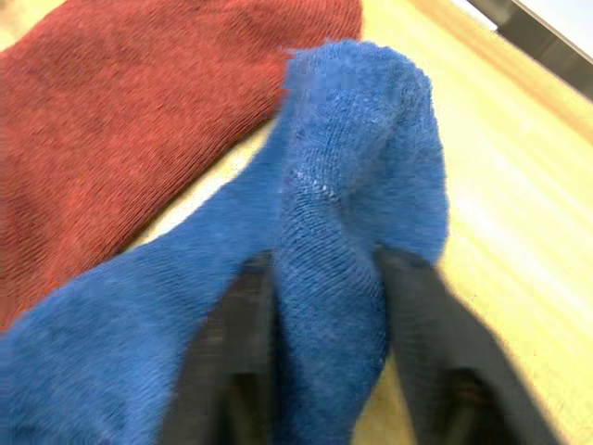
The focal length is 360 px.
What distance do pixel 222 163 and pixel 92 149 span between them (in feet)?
0.157

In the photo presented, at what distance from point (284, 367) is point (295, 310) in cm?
1.2

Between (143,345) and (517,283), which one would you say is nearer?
(143,345)

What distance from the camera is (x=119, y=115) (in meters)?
0.135

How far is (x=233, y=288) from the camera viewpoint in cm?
7.8

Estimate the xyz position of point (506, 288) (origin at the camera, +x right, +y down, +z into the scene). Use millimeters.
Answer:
(80, 26, 137)

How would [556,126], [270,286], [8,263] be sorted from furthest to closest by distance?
[556,126] → [8,263] → [270,286]

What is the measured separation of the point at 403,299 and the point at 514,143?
131 mm

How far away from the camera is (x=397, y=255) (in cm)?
8.7

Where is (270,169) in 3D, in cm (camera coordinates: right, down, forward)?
(-0.9, -1.6, 11.6)

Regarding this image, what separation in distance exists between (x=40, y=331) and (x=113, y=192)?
5.0 cm

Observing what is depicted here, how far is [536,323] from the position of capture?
0.434 feet

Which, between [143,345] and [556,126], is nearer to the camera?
[143,345]

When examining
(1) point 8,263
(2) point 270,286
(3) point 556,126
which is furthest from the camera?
(3) point 556,126

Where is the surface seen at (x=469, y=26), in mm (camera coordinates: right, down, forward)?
(92, -103, 190)

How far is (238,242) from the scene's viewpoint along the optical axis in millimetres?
105

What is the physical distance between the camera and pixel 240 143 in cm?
13.6

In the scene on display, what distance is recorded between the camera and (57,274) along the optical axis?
112mm

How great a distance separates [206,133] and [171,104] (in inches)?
0.78

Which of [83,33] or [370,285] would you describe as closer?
[370,285]

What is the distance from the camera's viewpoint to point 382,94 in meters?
0.098

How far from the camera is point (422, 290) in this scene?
7.2 cm

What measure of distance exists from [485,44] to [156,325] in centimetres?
20.3
